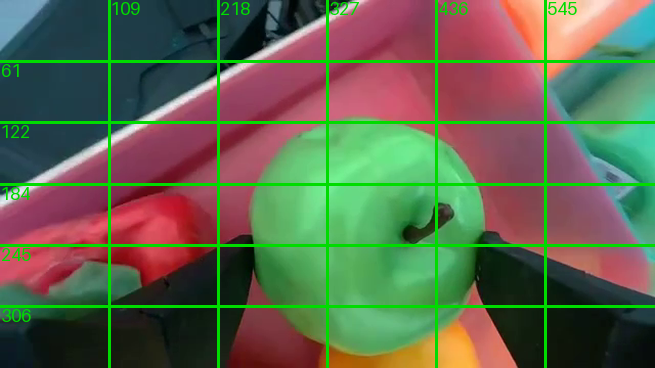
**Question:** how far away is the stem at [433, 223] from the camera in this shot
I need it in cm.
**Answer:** roughly 8.1 centimetres

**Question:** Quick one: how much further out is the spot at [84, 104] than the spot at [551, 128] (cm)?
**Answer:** roughly 26.8 centimetres

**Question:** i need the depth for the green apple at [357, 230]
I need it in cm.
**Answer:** roughly 7.9 centimetres

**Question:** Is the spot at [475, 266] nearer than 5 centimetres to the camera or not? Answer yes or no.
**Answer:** no

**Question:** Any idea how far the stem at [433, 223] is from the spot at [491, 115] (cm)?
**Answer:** roughly 13.2 centimetres

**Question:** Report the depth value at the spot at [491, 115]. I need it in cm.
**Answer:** roughly 18.4 centimetres

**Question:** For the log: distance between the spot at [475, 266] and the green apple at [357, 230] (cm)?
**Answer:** roughly 4.7 centimetres

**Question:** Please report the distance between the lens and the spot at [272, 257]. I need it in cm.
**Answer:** roughly 8.7 centimetres

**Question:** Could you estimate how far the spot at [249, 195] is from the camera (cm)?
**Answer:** roughly 16.4 centimetres

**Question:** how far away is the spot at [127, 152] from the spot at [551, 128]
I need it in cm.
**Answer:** roughly 18.6 centimetres

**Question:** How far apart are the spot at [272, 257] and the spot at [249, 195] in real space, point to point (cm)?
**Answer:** roughly 8.2 centimetres

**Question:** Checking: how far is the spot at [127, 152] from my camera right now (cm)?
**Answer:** roughly 10.4 centimetres

